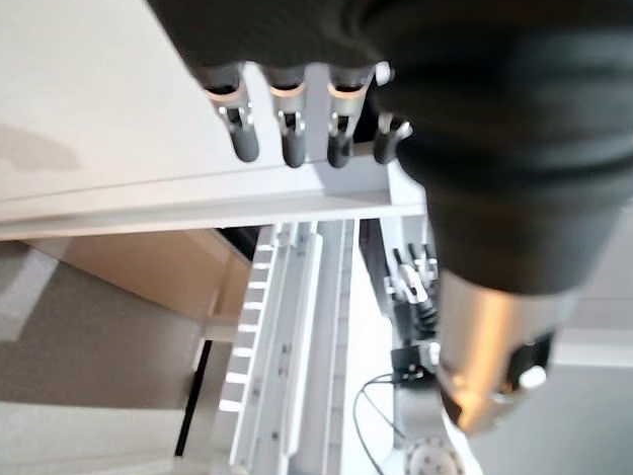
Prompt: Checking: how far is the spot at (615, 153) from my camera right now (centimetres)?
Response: 5.1 centimetres.

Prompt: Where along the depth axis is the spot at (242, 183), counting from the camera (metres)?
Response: 0.402 metres.

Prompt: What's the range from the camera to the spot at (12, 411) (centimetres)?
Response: 69.2 centimetres.

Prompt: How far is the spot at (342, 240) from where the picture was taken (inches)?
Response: 19.4 inches.

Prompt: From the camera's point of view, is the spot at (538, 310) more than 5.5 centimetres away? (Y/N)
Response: Y.

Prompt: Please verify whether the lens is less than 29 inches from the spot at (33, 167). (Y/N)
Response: Y.

